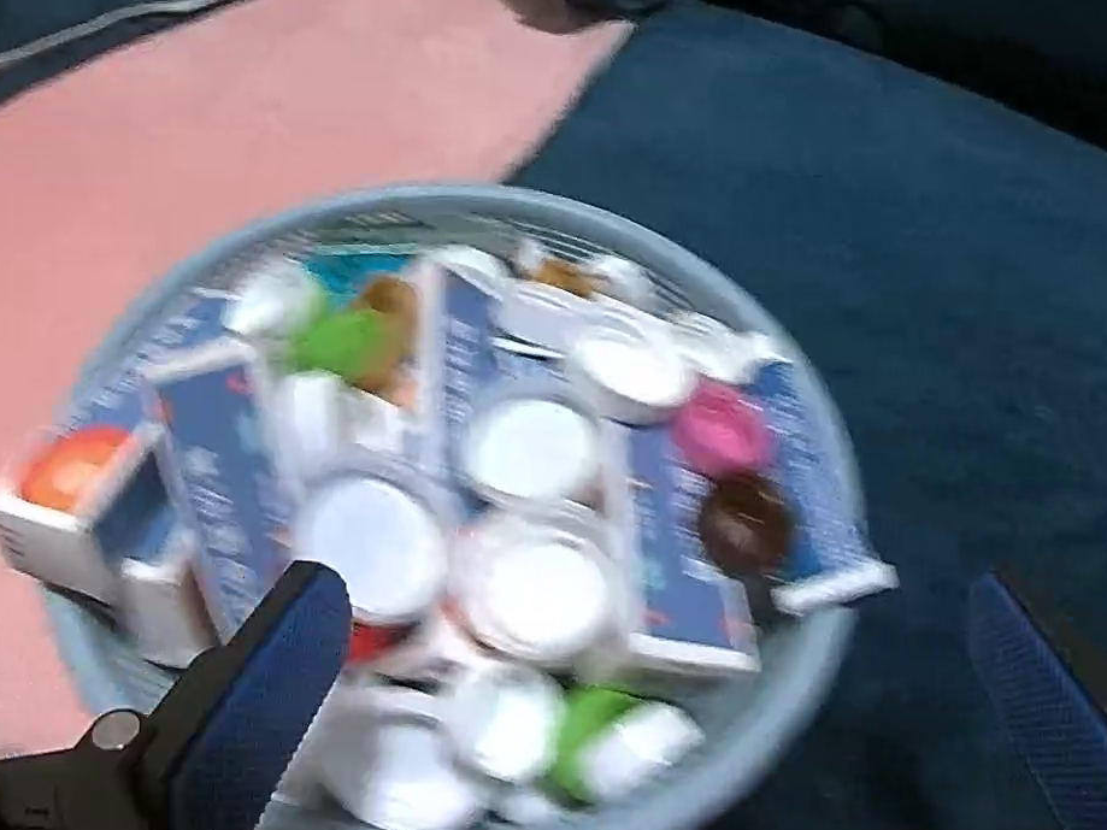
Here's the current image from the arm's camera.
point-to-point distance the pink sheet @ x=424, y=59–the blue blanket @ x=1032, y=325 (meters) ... 0.505
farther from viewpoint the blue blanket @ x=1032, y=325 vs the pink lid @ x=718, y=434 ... blue blanket
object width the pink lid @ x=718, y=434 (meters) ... 0.030
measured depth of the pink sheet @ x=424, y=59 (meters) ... 0.560
